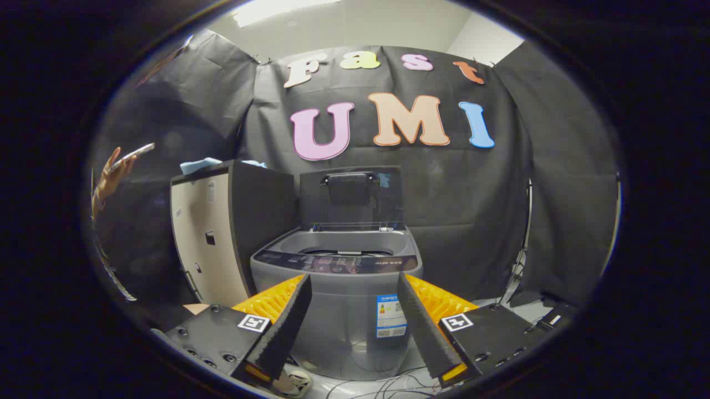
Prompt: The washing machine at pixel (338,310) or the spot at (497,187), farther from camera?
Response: the spot at (497,187)

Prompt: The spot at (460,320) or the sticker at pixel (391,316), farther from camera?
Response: the sticker at pixel (391,316)

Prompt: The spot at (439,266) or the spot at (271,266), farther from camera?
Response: the spot at (439,266)

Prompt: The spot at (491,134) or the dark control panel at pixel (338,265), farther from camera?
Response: the spot at (491,134)

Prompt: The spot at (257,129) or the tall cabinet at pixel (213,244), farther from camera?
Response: the spot at (257,129)

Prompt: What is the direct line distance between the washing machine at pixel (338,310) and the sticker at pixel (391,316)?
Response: about 9.7 cm

